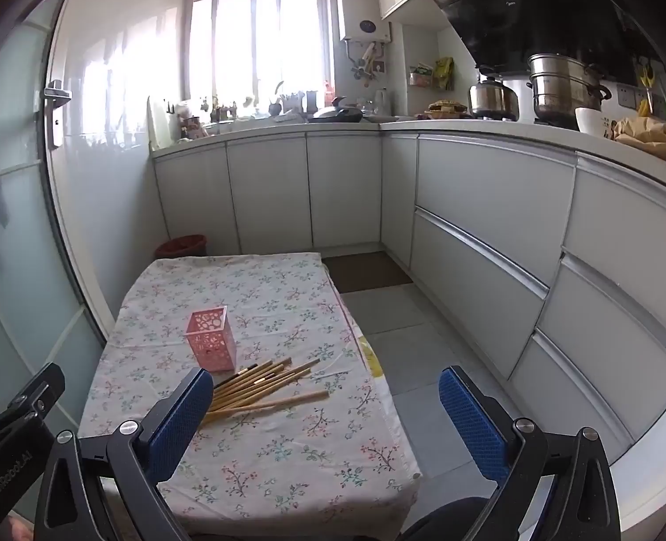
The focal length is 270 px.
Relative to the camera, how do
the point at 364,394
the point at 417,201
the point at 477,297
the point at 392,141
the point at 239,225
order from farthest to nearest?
the point at 239,225 → the point at 392,141 → the point at 417,201 → the point at 477,297 → the point at 364,394

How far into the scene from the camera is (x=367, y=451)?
31.1 centimetres

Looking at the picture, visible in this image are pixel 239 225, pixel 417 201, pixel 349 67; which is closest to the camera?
pixel 417 201

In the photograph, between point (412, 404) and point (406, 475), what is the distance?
0.482m

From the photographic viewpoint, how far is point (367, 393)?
0.403 m

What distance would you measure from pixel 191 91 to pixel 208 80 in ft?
0.479

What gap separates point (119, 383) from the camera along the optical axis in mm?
397

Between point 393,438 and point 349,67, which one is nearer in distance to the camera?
point 393,438

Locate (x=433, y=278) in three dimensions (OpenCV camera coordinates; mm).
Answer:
(414, 28, 1067)

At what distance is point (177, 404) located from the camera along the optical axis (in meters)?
0.074

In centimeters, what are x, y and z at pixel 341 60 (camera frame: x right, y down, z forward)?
(6.8, -147.9, 148.5)

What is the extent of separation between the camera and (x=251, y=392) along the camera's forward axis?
409 mm

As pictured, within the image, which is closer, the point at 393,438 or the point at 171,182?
the point at 393,438

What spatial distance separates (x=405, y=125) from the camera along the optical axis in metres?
1.013

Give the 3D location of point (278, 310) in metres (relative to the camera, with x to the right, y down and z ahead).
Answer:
(-0.128, 0.094, 0.633)

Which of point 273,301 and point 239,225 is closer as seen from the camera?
point 273,301

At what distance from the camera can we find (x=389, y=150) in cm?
125.4

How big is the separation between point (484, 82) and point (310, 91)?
3.880 ft

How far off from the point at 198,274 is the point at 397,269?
3.370 feet

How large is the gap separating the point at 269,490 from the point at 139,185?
123.0 centimetres

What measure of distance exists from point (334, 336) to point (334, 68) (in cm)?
183.5

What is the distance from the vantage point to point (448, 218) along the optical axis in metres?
0.896

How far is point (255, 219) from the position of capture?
4.465 feet
